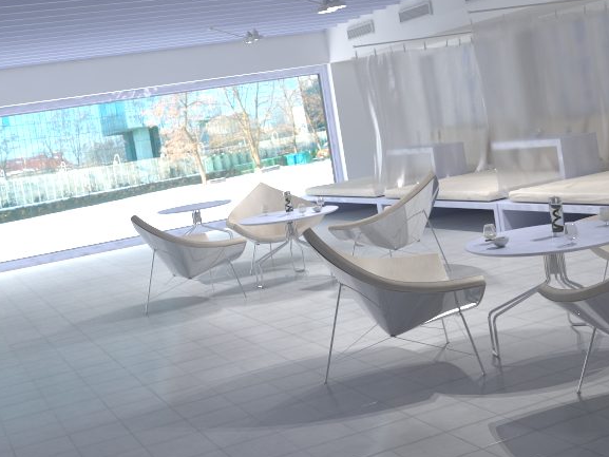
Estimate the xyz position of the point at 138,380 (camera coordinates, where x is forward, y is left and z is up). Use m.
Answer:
(5.20, 0.91, -0.83)

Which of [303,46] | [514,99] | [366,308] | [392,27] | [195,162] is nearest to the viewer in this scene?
[366,308]

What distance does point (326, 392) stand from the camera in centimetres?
444

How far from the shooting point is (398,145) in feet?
33.7

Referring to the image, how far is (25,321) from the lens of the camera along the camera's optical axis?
25.2 ft

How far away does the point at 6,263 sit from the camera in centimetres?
1152

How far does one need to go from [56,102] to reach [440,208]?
16.3ft

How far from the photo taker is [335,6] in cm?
841

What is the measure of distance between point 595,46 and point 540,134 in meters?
1.02

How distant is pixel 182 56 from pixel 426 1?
346 centimetres

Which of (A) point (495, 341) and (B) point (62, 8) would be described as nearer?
(A) point (495, 341)

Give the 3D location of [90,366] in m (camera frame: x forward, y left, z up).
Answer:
(5.71, 1.30, -0.83)

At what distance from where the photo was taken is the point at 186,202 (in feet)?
46.2

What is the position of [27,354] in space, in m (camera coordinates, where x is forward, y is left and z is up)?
(6.37, 1.87, -0.85)

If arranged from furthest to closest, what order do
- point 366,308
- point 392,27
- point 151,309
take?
point 392,27
point 151,309
point 366,308

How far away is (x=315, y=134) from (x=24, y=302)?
7.07 meters

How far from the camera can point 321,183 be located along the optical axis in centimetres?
1494

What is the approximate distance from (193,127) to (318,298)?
7.80m

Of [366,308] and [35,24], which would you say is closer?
[366,308]

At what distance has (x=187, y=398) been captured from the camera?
15.4 feet

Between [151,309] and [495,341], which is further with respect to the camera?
[151,309]

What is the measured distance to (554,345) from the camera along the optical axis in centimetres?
462

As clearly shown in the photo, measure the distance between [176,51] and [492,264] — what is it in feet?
21.2
